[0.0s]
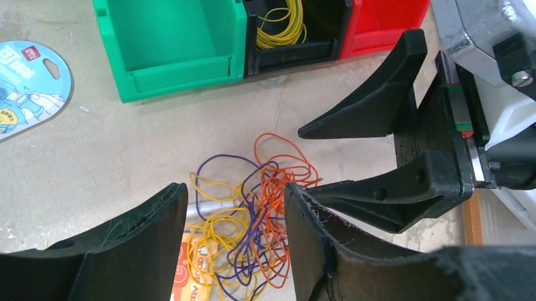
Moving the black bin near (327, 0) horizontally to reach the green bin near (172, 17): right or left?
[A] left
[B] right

[A] left

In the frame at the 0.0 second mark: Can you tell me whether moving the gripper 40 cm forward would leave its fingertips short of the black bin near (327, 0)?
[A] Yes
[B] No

[B] No

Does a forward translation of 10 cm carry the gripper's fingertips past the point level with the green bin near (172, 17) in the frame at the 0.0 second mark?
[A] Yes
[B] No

[B] No

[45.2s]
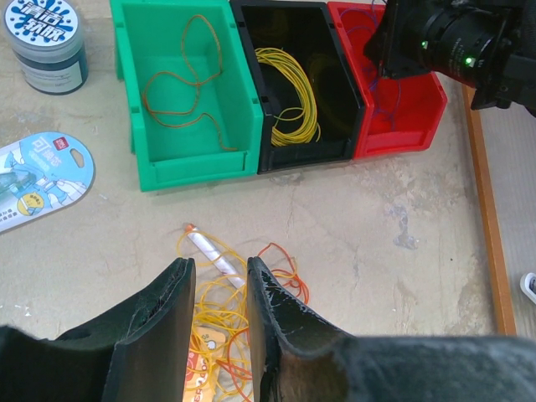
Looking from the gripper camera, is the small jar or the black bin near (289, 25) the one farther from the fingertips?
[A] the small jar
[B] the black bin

[B] the black bin

